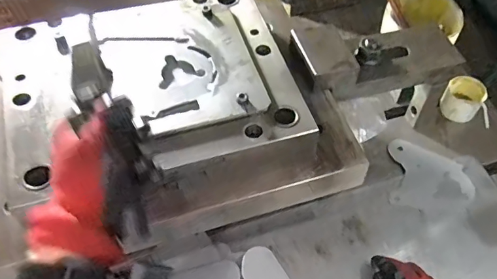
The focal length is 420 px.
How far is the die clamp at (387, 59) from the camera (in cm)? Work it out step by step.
Edges: (294, 47), (464, 59)
Physical size ~ 24.5 cm
Apparent size = sqrt((464 - 294)**2 + (59 - 47)**2) = 170 px
Distance from the camera = focal length * physical size / apparent size = 420 * 24.5 / 170 = 60.5 cm
